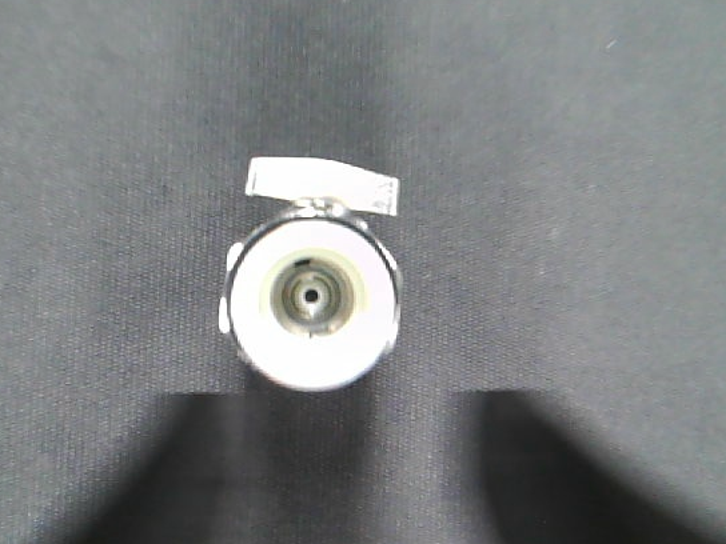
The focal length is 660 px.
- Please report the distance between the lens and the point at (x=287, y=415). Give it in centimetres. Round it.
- roughly 24 centimeters
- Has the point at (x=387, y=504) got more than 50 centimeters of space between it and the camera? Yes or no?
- no
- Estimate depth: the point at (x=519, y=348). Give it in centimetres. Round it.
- roughly 25 centimeters
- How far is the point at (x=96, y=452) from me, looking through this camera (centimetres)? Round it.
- roughly 24 centimeters
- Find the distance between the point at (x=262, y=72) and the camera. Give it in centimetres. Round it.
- roughly 25 centimeters
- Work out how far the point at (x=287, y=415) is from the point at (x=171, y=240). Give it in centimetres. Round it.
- roughly 8 centimeters
